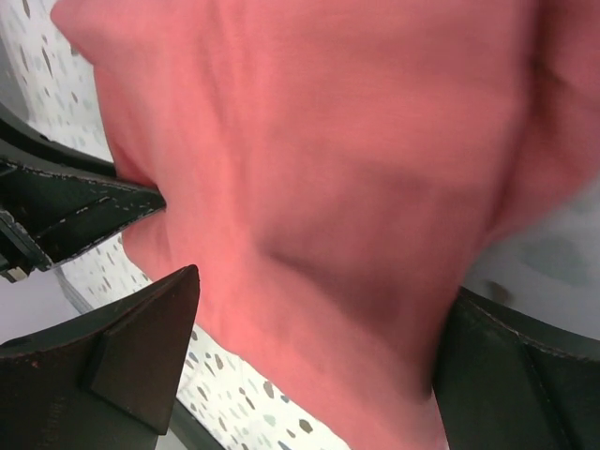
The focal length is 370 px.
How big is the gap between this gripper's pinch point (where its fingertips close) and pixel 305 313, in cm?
1.6

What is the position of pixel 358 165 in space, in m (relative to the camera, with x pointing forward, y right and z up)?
(0.110, 0.015, 0.019)

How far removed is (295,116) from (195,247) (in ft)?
0.367

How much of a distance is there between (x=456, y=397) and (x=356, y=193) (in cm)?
6.6

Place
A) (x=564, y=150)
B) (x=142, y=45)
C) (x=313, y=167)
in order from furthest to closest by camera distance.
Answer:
(x=142, y=45) > (x=313, y=167) > (x=564, y=150)

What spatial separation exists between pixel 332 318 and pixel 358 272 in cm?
2.6

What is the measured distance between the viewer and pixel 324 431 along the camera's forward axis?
0.255 metres

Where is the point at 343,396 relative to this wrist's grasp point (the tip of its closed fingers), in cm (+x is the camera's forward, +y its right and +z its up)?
(0.4, 1.6, -5.1)

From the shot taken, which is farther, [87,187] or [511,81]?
[87,187]

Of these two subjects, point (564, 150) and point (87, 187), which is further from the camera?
point (87, 187)

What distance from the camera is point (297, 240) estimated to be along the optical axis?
0.139 meters

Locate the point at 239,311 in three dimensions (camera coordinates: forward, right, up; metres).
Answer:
(0.187, -0.034, -0.041)

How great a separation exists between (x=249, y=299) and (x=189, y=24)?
0.117 metres

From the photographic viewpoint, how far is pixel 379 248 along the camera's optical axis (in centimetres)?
11.5

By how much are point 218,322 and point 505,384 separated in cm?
15.9

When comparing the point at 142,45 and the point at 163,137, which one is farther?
the point at 163,137

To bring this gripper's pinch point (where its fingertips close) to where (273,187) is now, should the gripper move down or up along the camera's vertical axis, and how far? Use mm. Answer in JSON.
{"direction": "up", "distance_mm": 34}

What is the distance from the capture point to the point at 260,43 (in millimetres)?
114

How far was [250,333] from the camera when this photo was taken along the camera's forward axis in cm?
18.7

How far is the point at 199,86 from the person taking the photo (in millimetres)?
144

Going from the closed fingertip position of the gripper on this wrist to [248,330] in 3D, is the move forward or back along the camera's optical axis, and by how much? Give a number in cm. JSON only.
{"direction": "forward", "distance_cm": 3.7}

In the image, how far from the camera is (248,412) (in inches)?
13.38

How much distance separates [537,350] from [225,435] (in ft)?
1.408

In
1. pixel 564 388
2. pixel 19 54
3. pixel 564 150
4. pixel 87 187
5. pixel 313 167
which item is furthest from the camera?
pixel 19 54

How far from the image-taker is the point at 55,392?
0.065 meters

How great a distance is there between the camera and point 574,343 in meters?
0.072

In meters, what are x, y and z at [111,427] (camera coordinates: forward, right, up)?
(0.083, -0.045, -0.045)
